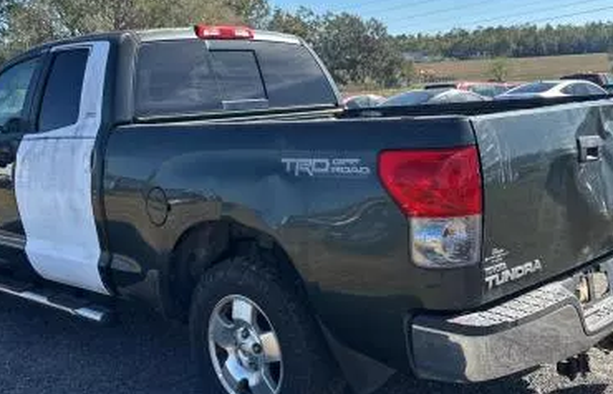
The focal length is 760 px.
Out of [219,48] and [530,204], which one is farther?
[219,48]

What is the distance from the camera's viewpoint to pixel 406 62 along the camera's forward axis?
257 ft

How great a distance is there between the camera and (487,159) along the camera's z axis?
293 centimetres

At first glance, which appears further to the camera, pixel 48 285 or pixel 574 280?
pixel 48 285

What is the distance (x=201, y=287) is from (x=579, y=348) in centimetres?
182

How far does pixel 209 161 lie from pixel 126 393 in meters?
1.62

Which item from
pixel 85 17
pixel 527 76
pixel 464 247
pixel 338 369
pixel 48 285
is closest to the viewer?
pixel 464 247

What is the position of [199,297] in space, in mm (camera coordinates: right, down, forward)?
(-542, 509, 3856)

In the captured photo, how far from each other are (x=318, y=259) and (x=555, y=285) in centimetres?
104

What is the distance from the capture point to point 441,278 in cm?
292

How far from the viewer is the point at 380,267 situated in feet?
9.96

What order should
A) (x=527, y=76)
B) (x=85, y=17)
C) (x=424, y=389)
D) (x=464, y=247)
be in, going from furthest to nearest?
(x=527, y=76), (x=85, y=17), (x=424, y=389), (x=464, y=247)

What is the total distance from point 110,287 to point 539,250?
8.36 ft

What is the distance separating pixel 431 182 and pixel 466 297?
1.55 feet

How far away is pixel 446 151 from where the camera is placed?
2.85 metres

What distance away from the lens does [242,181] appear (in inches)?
138

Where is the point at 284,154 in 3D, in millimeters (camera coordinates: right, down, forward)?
(-98, -185, 3329)

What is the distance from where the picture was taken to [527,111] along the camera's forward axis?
10.3ft

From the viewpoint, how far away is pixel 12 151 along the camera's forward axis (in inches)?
204

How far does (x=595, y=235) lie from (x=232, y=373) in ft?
6.18

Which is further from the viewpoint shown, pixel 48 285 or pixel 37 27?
pixel 37 27

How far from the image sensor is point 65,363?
4990mm

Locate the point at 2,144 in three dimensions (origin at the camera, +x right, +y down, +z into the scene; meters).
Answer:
(-2.13, -0.36, 5.32)
